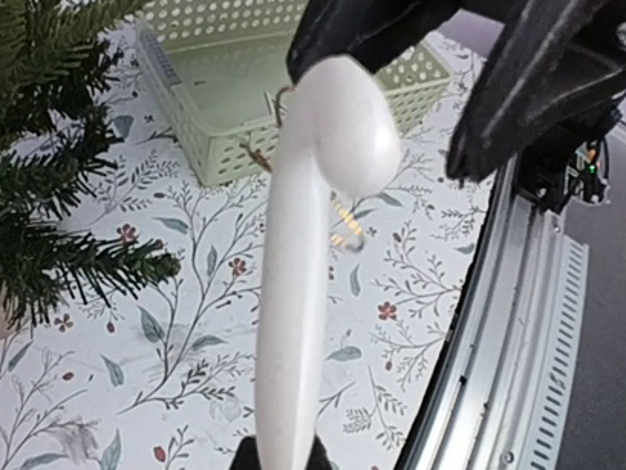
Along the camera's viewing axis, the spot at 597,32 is 11 centimeters out.
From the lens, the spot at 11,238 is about 20 centimeters away.
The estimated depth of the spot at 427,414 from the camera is 40 centimeters.
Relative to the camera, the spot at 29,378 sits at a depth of 32 centimeters.
